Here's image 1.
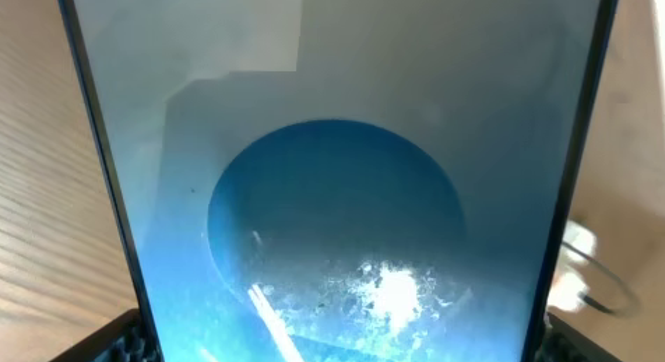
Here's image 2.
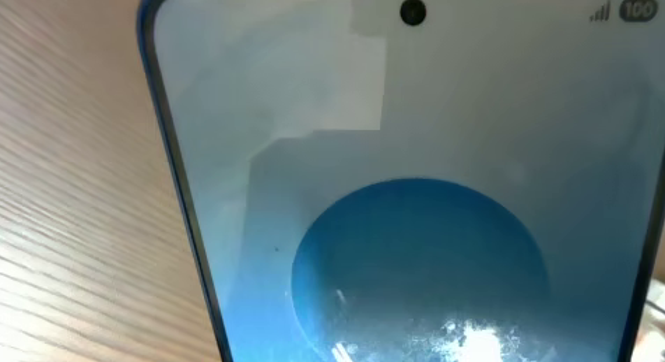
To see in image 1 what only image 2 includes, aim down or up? up
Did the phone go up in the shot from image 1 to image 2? no
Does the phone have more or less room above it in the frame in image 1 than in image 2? less
